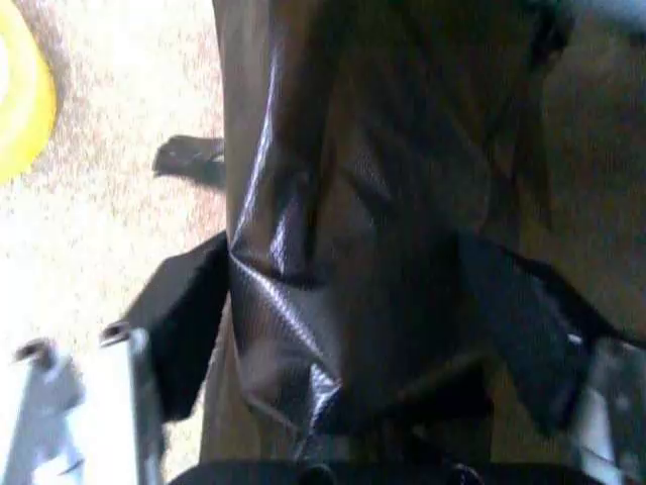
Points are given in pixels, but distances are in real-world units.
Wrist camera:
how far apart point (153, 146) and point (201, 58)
8.5 cm
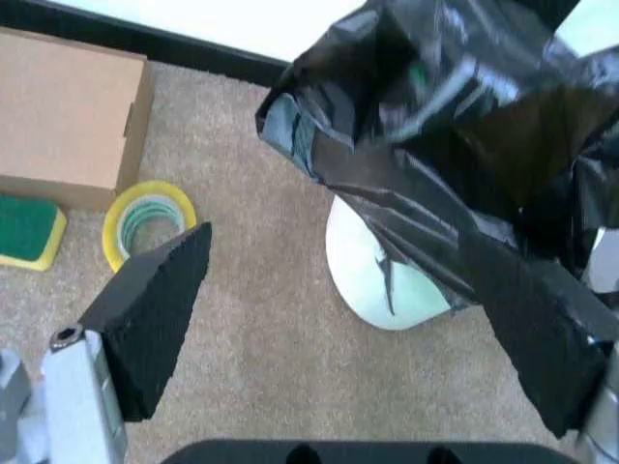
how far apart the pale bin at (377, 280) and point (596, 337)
32.7 cm
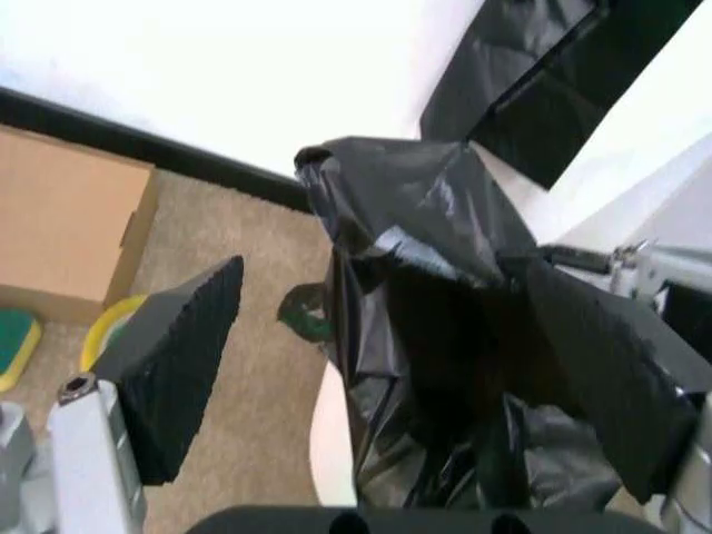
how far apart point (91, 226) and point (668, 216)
94.2 cm
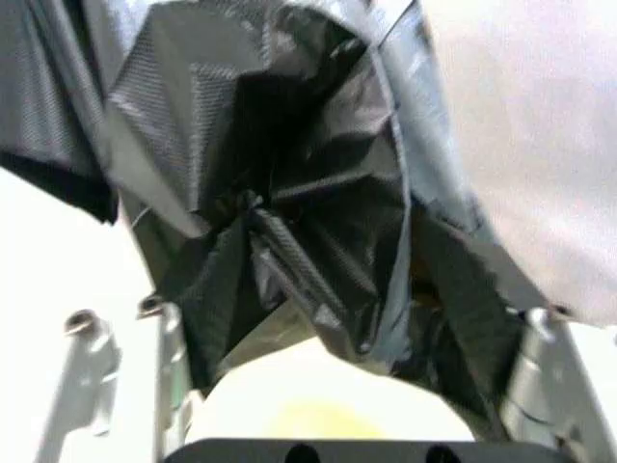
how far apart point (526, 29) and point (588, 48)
6.7 cm
